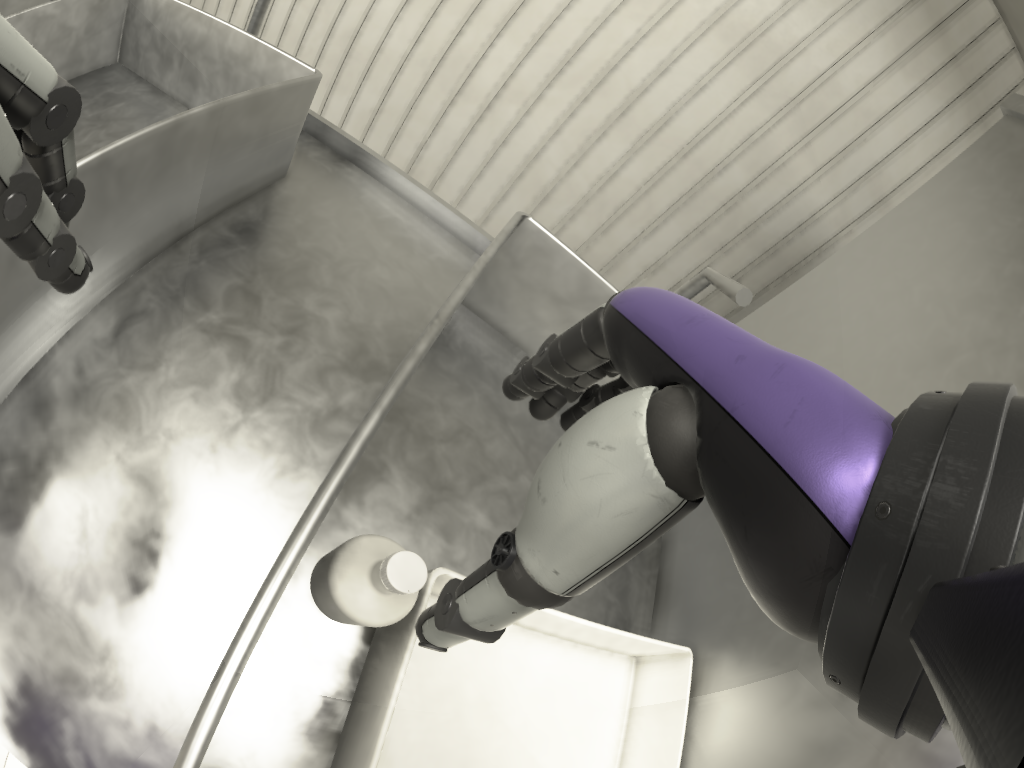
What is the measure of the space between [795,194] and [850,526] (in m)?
2.183

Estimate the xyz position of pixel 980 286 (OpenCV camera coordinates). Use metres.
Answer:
(0.840, -0.175, 0.402)

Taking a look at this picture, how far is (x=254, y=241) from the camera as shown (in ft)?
1.989

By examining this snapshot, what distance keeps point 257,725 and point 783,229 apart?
8.043 ft

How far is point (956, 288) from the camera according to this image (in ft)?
1.492

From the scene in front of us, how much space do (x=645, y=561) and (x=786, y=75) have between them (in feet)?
6.532

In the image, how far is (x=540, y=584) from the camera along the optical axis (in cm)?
14.7

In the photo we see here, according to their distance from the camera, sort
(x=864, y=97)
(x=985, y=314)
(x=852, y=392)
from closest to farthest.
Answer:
(x=852, y=392)
(x=985, y=314)
(x=864, y=97)

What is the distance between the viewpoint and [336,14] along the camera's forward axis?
147.4cm

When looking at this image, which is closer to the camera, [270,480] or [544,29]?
[270,480]

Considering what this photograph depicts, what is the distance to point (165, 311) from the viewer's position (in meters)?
0.461

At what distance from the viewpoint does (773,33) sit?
3.625ft

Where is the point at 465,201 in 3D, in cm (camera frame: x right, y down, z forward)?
(-25.3, -99.2, 214.1)

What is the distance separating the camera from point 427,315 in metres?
0.761

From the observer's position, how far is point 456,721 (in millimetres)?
428

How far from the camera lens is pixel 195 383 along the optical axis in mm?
454

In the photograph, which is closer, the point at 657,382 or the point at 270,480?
the point at 657,382

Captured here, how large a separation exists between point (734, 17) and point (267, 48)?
5.834 ft

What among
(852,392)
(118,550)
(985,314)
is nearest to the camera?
(852,392)

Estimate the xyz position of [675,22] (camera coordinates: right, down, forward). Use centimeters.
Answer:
(69.5, -153.6, 123.2)

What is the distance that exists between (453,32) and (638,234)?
4.523 feet

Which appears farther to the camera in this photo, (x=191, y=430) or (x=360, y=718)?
(x=191, y=430)

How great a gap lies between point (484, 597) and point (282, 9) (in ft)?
9.430
